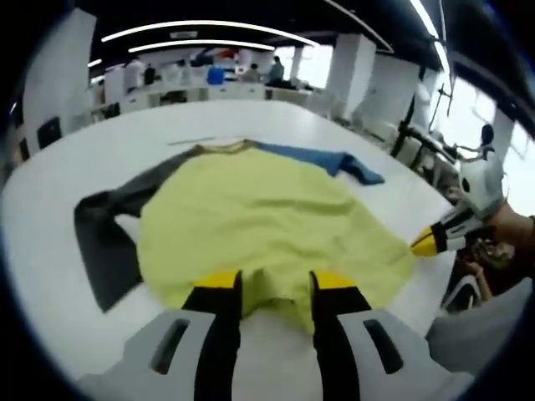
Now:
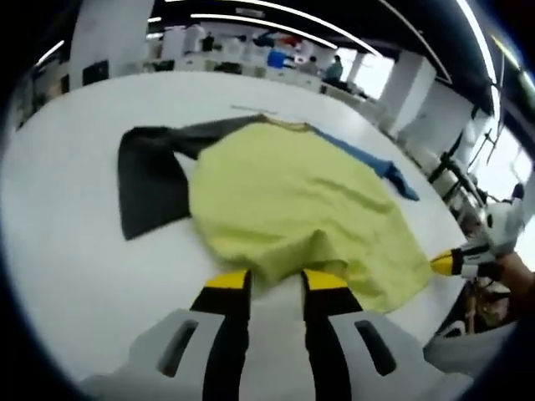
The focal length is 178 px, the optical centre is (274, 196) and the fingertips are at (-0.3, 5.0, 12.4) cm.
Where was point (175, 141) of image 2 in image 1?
[117, 203]
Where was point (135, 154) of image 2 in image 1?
[87, 227]
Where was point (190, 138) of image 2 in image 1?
[130, 195]
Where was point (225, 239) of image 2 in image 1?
[180, 294]
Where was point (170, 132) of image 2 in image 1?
[111, 195]
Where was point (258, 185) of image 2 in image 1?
[200, 228]
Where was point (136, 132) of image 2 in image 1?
[83, 204]
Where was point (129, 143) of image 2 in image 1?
[80, 216]
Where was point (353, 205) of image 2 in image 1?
[306, 217]
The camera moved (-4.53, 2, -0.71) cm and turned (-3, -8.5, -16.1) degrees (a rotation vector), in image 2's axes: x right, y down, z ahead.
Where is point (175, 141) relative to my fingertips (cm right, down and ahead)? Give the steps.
In image 1: (117, 203)
Lens distortion: too large to triangulate
Estimated depth ~ 21.4 cm
Right of the camera ~ -13.8 cm
Down from the camera ~ -7.7 cm
Offset = (right, down, depth) - fingertips = (-13.8, -7.7, 21.4) - (-0.3, 5.0, 12.4) = (-13.5, -12.7, 9.0) cm
Would closing now pinch that exact spot? no
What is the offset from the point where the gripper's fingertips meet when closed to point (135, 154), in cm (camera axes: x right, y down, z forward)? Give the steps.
In image 1: (87, 227)
Lens distortion: too large to triangulate
Estimated depth ~ 17.0 cm
Right of the camera ~ -17.5 cm
Down from the camera ~ -5.2 cm
Offset = (right, down, depth) - fingertips = (-17.5, -5.2, 17.0) - (-0.3, 5.0, 12.4) = (-17.2, -10.2, 4.6) cm
Would closing now pinch that exact spot? no
